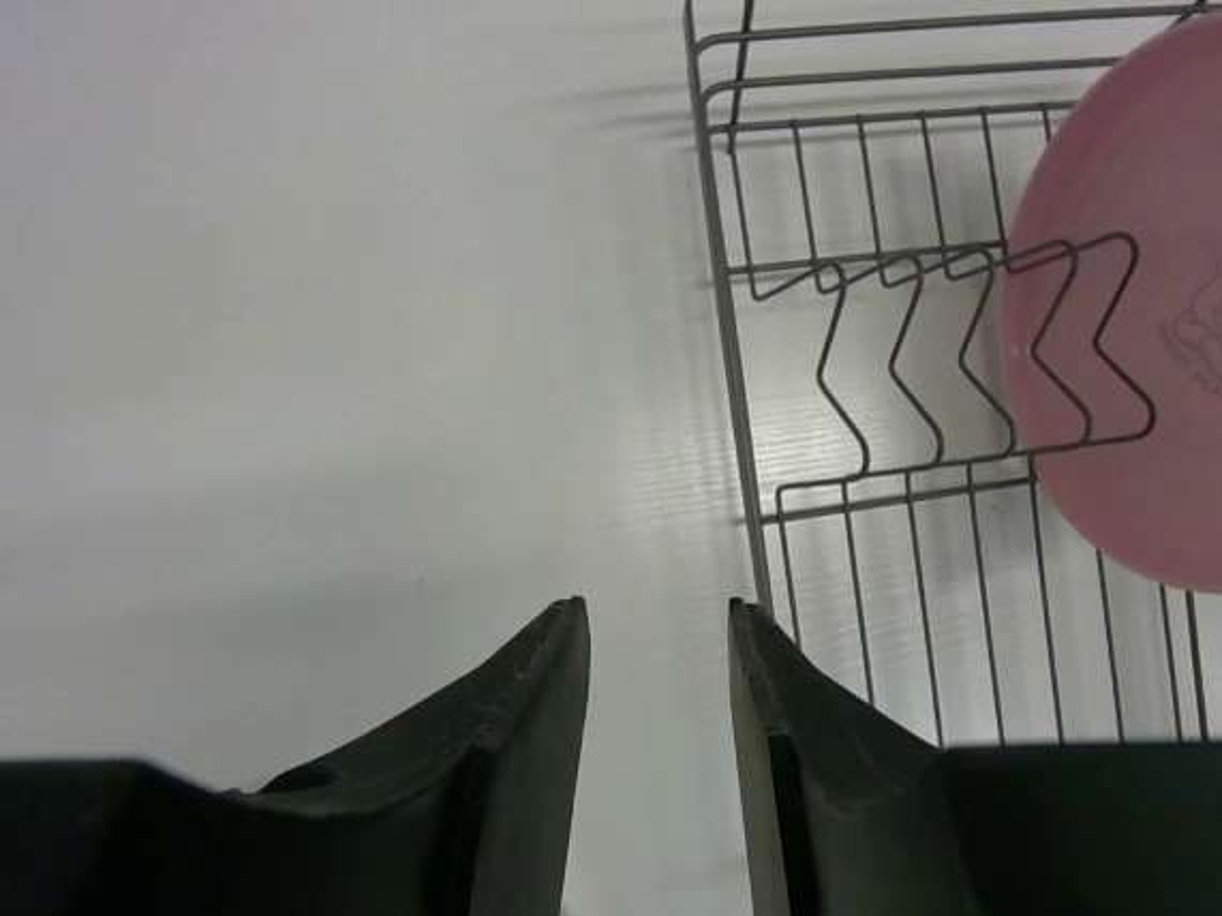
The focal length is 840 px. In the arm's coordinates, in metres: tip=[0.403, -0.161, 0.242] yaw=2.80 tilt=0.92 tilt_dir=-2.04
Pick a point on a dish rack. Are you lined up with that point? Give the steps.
Dish rack: pixel (867, 148)
Spot straight below the gripper: (594, 576)
Gap right in the image ≈ 0.126 m
Gap up in the image ≈ 0.198 m
Image right, in the arm's axes = (cos(yaw), sin(yaw)) = (cos(2.80), sin(2.80)) = (-0.942, 0.335)
Image up, in the arm's axes = (-sin(yaw), cos(yaw)) = (-0.335, -0.942)
Move = gap right × image right + gap up × image up = 0.126 × (-0.942, 0.335) + 0.198 × (-0.335, -0.942) = (-0.185, -0.144) m
Goal = tip + move = (0.403, -0.161) + (-0.185, -0.144) = (0.218, -0.305) m
Distance to move = √((-0.185)² + (-0.144)²) = 0.234 m
Lined up (within 0.02 m)? 0.234 ≥ 0.02, so no
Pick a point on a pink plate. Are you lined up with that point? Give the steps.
Pink plate: pixel (1220, 148)
Spot straight below the gripper: (594, 576)
Gap right in the image ≈ 0.209 m
Gap up in the image ≈ 0.149 m
Image right, in the arm's axes = (cos(yaw), sin(yaw)) = (cos(2.80), sin(2.80)) = (-0.942, 0.335)
Image up, in the arm's axes = (-sin(yaw), cos(yaw)) = (-0.335, -0.942)
Move = gap right × image right + gap up × image up = 0.209 × (-0.942, 0.335) + 0.149 × (-0.335, -0.942) = (-0.247, -0.070) m
Goal = tip + move = (0.403, -0.161) + (-0.247, -0.070) = (0.156, -0.231) m
Distance to move = √((-0.247)² + (-0.070)²) = 0.257 m
Lined up (within 0.02 m)? 0.257 ≥ 0.02, so no
